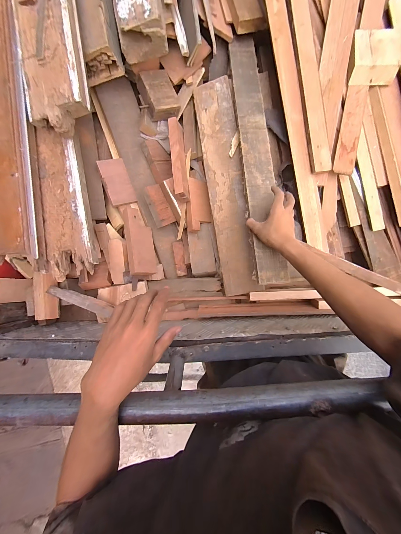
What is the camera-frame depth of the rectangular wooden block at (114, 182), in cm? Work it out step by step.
Edge pixels: (108, 159), (125, 205)
Real size parallel to the image plane ~ 14.4 cm
Size in the image = sqrt((125 - 108)**2 + (205 - 159)**2) = 49 px
Focal length ~ 200 px
Depth = focal length * real size / size in the image = 200 * 14.4 / 49 = 58.8 cm
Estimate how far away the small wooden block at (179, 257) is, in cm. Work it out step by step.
Edge pixels: (176, 241), (182, 276)
Real size parallel to the image plane ~ 11.7 cm
Size in the image = sqrt((182 - 176)**2 + (276 - 241)**2) = 36 px
Depth = focal length * real size / size in the image = 200 * 11.7 / 36 = 65.0 cm
